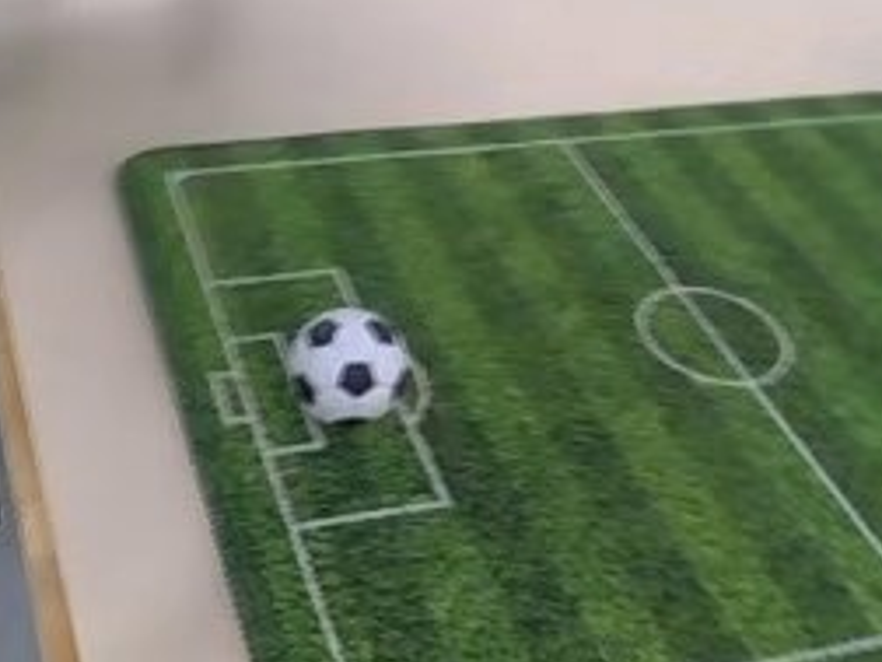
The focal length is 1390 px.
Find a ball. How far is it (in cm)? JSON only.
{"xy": [344, 359], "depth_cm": 26.7}
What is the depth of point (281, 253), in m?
0.316
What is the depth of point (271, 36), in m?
0.405
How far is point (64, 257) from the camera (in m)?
0.309
